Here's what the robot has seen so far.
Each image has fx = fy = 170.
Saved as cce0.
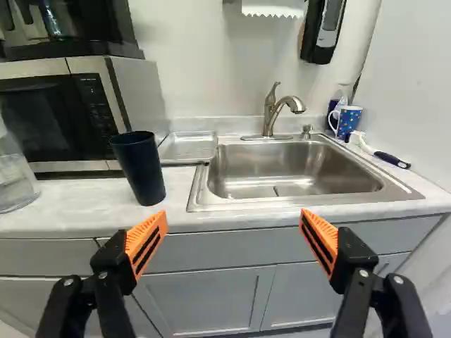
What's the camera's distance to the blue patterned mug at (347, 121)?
around 29.5 inches

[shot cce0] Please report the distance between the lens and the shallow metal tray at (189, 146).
around 29.4 inches

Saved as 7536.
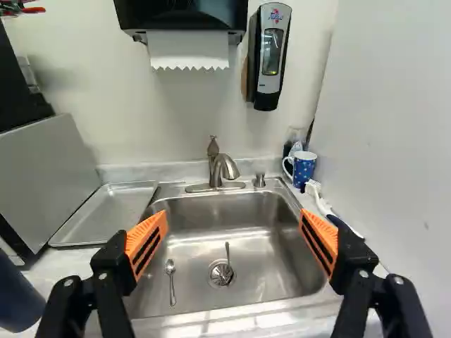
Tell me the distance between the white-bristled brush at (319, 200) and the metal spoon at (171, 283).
around 24.0 inches

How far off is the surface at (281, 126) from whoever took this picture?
around 29.4 inches

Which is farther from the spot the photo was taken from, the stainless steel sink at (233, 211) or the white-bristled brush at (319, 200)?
the stainless steel sink

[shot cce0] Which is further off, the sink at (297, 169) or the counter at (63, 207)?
the sink

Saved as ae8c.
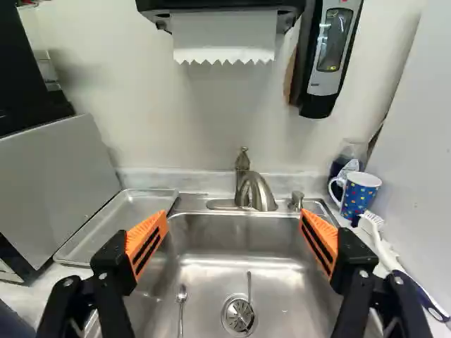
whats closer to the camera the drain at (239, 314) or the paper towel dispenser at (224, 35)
the paper towel dispenser

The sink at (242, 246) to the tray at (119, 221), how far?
around 17.2 inches

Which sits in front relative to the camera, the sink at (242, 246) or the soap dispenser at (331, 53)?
the soap dispenser

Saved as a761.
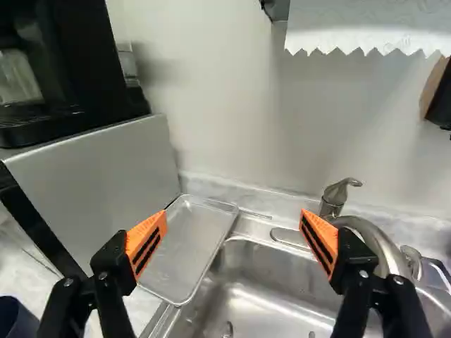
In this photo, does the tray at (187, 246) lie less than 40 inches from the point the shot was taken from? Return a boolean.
true

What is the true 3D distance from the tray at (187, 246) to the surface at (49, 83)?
around 18.4 inches

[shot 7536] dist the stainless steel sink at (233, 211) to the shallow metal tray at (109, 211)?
around 18.3 inches

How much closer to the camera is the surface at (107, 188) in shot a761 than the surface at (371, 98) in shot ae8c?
5.3 inches

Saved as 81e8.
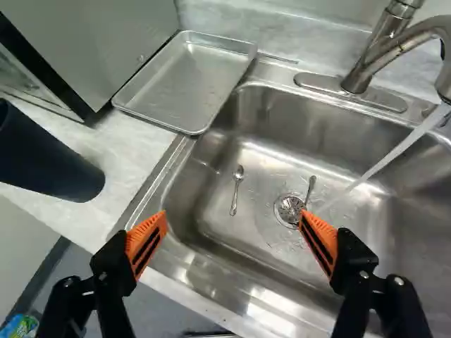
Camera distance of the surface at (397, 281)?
around 3.9 inches

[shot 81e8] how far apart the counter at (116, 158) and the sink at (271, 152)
around 16.7 inches

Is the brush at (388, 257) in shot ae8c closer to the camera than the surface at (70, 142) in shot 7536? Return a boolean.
true

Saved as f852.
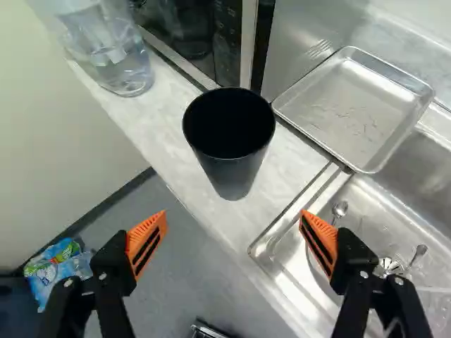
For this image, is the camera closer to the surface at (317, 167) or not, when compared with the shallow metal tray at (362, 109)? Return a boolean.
true

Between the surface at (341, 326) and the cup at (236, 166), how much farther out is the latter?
around 3.1 inches

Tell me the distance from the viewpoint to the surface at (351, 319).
around 3.2 inches

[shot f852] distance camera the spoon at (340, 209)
around 19.0 inches

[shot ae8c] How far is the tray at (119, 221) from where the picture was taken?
around 21.9 inches

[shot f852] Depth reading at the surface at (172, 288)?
around 35.7 inches

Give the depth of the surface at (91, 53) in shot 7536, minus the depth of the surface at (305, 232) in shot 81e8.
14.6 inches

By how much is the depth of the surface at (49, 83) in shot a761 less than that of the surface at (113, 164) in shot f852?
25.2 inches

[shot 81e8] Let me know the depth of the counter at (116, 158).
around 13.2 inches

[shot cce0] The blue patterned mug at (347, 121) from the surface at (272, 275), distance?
around 28.4 inches

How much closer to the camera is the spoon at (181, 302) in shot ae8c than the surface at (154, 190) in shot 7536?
6.6 inches

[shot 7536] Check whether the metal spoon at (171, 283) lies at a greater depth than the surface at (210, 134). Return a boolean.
false

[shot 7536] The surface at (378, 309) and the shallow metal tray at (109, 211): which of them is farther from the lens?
the shallow metal tray at (109, 211)

